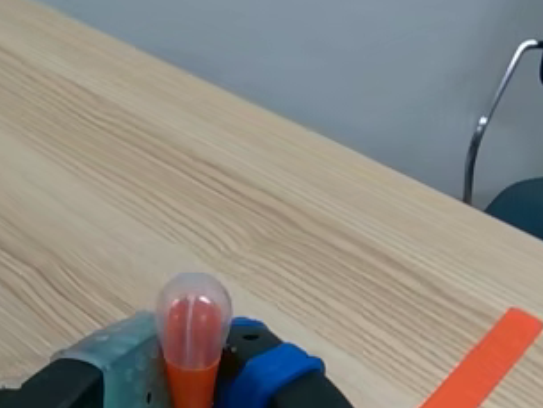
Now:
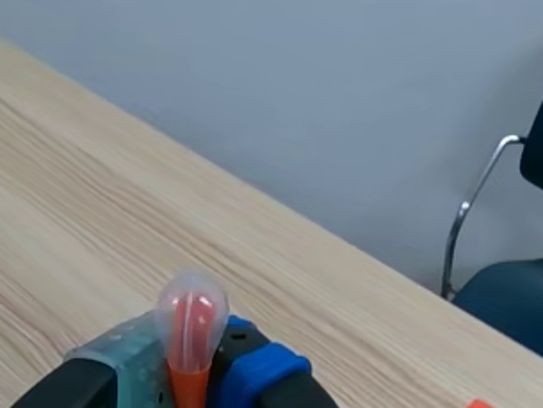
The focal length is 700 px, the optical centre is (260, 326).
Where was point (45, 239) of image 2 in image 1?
[33, 172]
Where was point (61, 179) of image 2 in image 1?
[47, 109]
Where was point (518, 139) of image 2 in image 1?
[537, 44]
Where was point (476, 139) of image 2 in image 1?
[491, 50]
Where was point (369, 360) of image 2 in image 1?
[391, 274]
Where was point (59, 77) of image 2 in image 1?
[40, 7]
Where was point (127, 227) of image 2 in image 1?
[120, 153]
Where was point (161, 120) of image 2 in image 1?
[156, 57]
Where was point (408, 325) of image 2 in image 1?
[432, 234]
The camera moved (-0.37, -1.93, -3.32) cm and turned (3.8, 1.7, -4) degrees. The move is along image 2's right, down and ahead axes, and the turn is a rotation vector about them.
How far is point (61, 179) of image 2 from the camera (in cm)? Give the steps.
Match in image 1: (47, 109)
Lens distortion: small
Corrected for the turn = (47, 109) rotated by (-3.8, -1.7, 4) degrees = (42, 142)
Disparity in y = 142 - 179 = -37 px
Pixels from centre = 142 - 326 = -184 px
Depth = (focal length · move down - pixels from centre · move ahead) / disparity = (700 · (-1.93) - (-184) · (-3.32)) / (-37) = (-1351 - 610.88) / (-37) = -1961.88 / (-37) = 53.0 cm
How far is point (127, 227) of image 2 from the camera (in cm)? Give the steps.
Match in image 1: (120, 153)
Lens distortion: small
Corrected for the turn = (120, 153) rotated by (-3.8, -1.7, 4) degrees = (111, 191)
Disparity in y = 191 - 227 = -36 px
Pixels from centre = 191 - 326 = -135 px
Depth = (focal length · move down - pixels from centre · move ahead) / disparity = (700 · (-1.93) - (-135) · (-3.32)) / (-36) = (-1351 - 448.2) / (-36) = -1799.2 / (-36) = 50.0 cm
